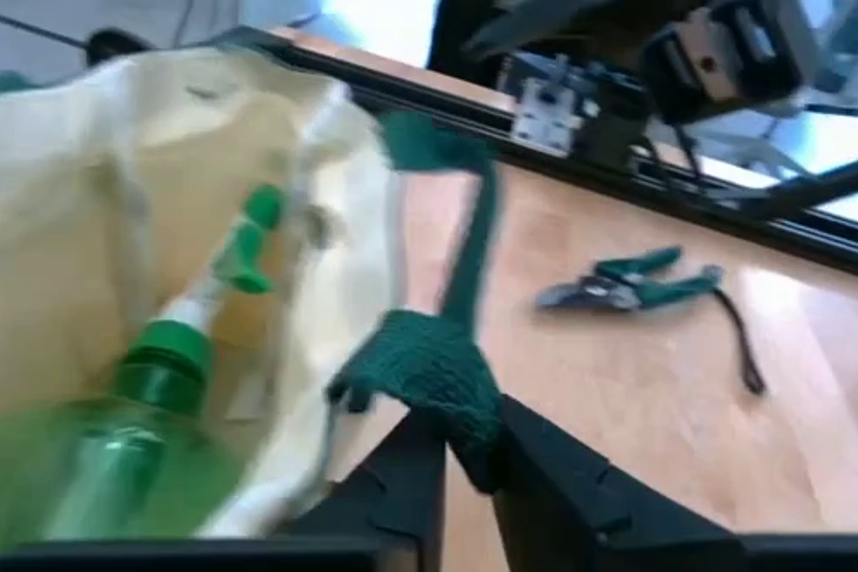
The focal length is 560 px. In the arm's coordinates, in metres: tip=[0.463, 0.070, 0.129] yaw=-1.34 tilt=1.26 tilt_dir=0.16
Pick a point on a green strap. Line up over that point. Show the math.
Green strap: at (442, 367)
Going straight down, the gripper lands at: (460, 413)
Gap right in the picture ≈ -0.007 m
Gap up in the picture ≈ -0.005 m (as if seen from straight overhead; perspective puts the point's pixel above the landing spot)
Picture right, in the arm's axes = (cos(yaw), sin(yaw)) = (cos(-1.34), sin(-1.34)) = (0.229, -0.973)
Picture up, in the arm's axes = (-sin(yaw), cos(yaw)) = (0.973, 0.229)
Move = gap right * picture right + gap up * picture up = -0.007 * (0.229, -0.973) + (-0.005) * (0.973, 0.229) = (-0.006, 0.006) m
Target = tip + move = (0.463, 0.070) + (-0.006, 0.006) = (0.457, 0.076) m
Distance to move = sqrt((-0.006)^2 + 0.006^2) = 0.008 m
Lined up before the move (within 0.02 m)? 0.008 < 0.02, so yes
